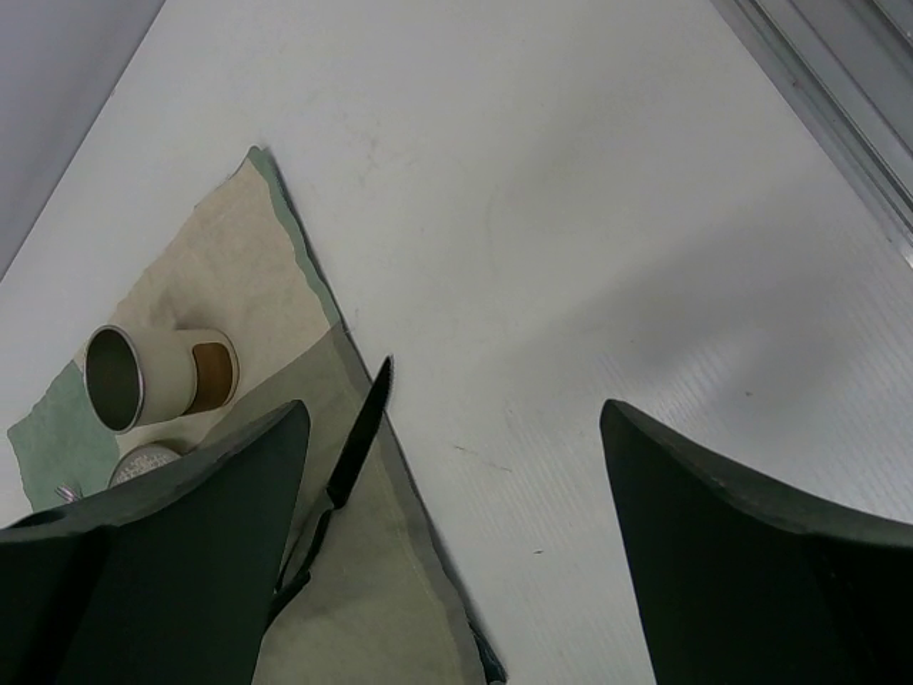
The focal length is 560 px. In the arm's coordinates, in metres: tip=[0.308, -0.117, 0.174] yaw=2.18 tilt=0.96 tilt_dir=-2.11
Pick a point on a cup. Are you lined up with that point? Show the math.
Cup: pixel (147, 374)
Spot straight below the gripper: (617, 373)
Error right in the picture ≈ -0.295 m
Error up in the picture ≈ -0.007 m
Picture right, in the arm's axes = (cos(yaw), sin(yaw)) = (cos(2.18), sin(2.18)) = (-0.572, 0.820)
Picture up, in the arm's axes = (-sin(yaw), cos(yaw)) = (-0.820, -0.572)
Move = error right × picture right + error up × picture up = -0.295 × (-0.572, 0.820) + (-0.007) × (-0.820, -0.572) = (0.174, -0.238) m
Target = tip + move = (0.308, -0.117) + (0.174, -0.238) = (0.482, -0.355) m
Length of the move = √(0.174² + (-0.238)²) = 0.295 m
Lined up (within 0.02 m)? 0.295 ≥ 0.02, so no
